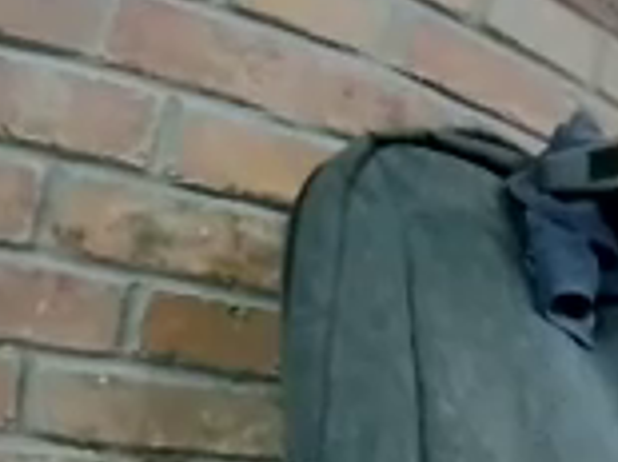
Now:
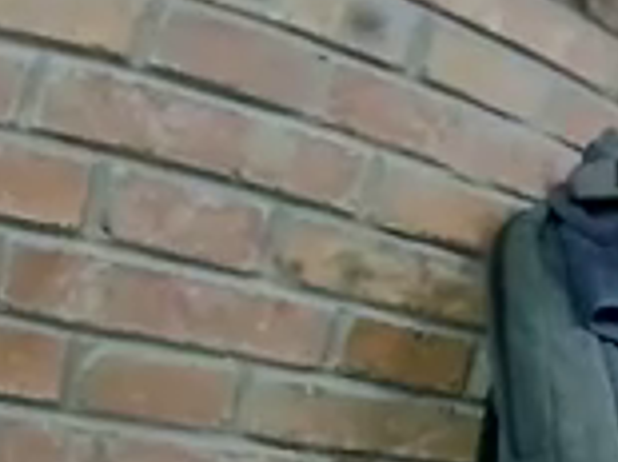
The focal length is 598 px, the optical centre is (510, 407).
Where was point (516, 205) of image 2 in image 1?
[343, 148]
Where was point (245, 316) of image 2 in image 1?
[22, 296]
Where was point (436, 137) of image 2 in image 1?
[247, 74]
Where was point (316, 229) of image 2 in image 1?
[99, 188]
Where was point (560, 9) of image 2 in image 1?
out of view
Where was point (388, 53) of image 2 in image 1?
out of view
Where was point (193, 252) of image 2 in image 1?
out of view
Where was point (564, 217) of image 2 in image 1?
[383, 159]
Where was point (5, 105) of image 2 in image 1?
out of view
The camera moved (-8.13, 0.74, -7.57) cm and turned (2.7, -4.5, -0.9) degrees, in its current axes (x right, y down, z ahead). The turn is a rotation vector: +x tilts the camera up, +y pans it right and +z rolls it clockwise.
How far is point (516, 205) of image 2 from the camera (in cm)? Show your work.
In image 1: (343, 148)
Lens distortion: too large to triangulate
Depth ≈ 48.1 cm
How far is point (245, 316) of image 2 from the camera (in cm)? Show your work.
In image 1: (22, 296)
Lens distortion: too large to triangulate
Depth ≈ 40.4 cm
